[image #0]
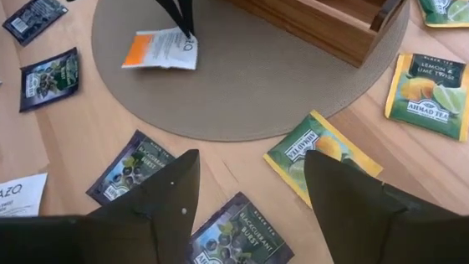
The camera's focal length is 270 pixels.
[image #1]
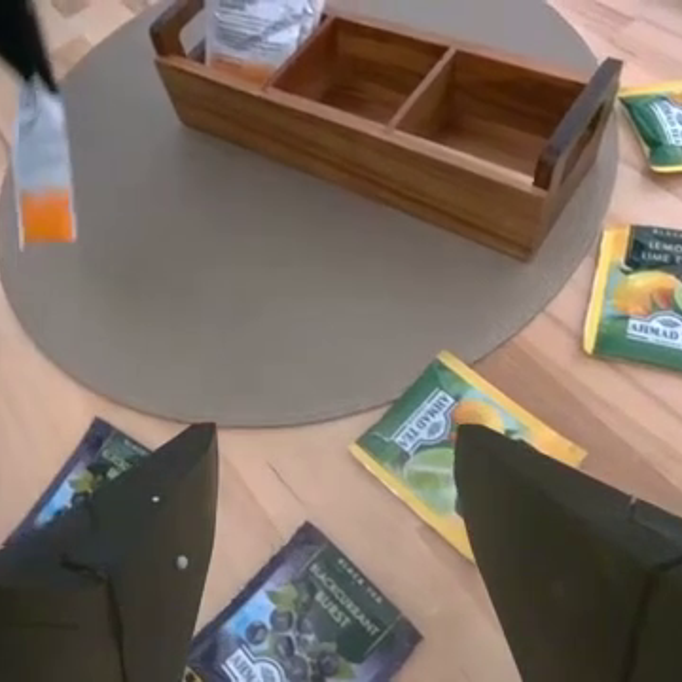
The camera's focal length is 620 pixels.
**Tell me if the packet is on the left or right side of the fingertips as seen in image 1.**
left

